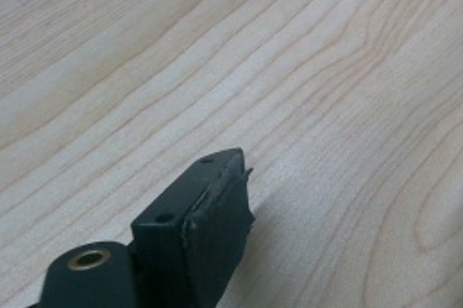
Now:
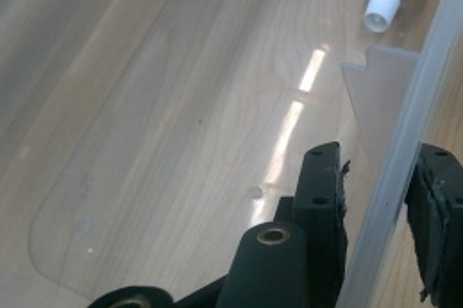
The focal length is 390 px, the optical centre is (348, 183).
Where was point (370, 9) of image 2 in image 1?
out of view
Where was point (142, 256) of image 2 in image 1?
out of view
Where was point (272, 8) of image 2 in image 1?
out of view
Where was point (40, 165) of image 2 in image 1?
out of view
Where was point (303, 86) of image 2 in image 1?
out of view
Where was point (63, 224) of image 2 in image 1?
out of view
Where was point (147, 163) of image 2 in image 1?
out of view
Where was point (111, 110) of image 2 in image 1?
out of view
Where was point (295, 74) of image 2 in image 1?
out of view
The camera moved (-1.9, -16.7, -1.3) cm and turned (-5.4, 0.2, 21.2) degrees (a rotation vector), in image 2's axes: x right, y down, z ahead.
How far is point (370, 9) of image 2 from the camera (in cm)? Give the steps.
In image 1: out of view, so can't triangulate
Estimated depth ≈ 18.4 cm
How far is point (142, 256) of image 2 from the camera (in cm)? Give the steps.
In image 1: out of view, so can't triangulate
Estimated depth ≈ 18.1 cm
